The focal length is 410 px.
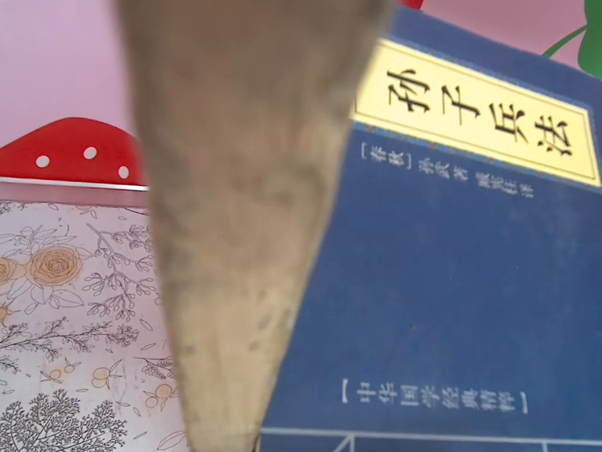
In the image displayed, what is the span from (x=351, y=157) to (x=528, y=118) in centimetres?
7.0

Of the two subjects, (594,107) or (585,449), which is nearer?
(585,449)

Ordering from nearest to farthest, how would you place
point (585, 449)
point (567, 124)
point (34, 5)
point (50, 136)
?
1. point (585, 449)
2. point (567, 124)
3. point (34, 5)
4. point (50, 136)

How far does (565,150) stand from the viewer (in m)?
0.137

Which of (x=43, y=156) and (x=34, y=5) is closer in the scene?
(x=34, y=5)

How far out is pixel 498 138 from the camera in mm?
132

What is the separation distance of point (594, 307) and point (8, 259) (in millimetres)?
420

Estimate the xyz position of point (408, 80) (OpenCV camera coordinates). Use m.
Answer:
(0.035, -0.042, 0.133)

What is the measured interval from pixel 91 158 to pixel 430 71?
1.265 feet

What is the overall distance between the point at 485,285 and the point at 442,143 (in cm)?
4.4

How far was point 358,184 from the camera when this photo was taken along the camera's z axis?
11.4 cm

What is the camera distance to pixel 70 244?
1.280 ft

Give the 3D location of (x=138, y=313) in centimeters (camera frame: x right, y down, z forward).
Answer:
(-13.5, 7.2, 36.0)

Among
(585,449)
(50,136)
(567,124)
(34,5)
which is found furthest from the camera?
(50,136)

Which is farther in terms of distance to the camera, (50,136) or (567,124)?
(50,136)

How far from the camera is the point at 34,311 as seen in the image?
1.142 ft

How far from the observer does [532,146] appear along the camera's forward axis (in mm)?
134

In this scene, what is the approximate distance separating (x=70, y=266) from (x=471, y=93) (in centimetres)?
35.8

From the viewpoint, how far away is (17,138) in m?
0.415

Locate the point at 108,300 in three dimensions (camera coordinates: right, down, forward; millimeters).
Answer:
(-160, 61, 363)

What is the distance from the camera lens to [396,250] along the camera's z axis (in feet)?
0.353

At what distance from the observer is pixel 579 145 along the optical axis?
0.139 metres

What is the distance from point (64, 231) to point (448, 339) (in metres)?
0.388
